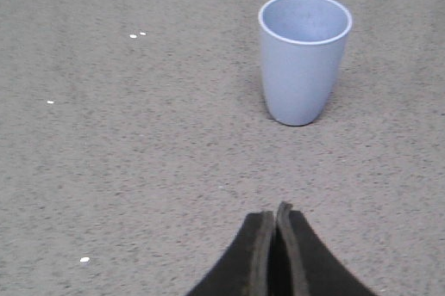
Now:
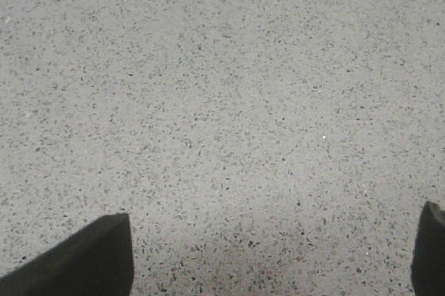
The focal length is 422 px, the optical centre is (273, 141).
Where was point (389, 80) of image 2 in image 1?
[402, 154]
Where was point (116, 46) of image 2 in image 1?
[184, 122]
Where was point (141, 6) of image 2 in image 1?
[204, 95]
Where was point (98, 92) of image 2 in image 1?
[168, 154]
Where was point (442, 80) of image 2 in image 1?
out of view
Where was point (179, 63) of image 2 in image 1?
[231, 135]
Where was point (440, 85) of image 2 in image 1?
out of view
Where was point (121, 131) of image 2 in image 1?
[183, 182]
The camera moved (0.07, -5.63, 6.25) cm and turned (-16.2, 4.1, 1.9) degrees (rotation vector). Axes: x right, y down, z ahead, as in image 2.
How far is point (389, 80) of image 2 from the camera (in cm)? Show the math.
Match in image 1: (402, 154)
Lens distortion: small
Corrected for the turn = (402, 154) rotated by (16.2, -4.1, -1.9) degrees = (371, 29)
Parallax in y = 29 - 80 = -51 px
Pixels from centre = 29 - 141 = -112 px
Depth = (focal length × move down - pixels from centre × move ahead) / parallax = (422 × (-5.63) - (-112) × 6.25) / (-51) = (-2375.86 - (-700)) / (-51) = -1675.86 / (-51) = 32.9 cm
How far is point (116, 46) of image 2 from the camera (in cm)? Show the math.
Match in image 1: (184, 122)
Lens distortion: small
Corrected for the turn = (184, 122) rotated by (16.2, -4.1, -1.9) degrees = (143, 0)
Parallax in y = 0 - 46 = -46 px
Pixels from centre = 0 - 141 = -141 px
Depth = (focal length × move down - pixels from centre × move ahead) / parallax = (422 × (-5.63) - (-141) × 6.25) / (-46) = (-2375.86 - (-881.25)) / (-46) = -1494.61 / (-46) = 32.5 cm
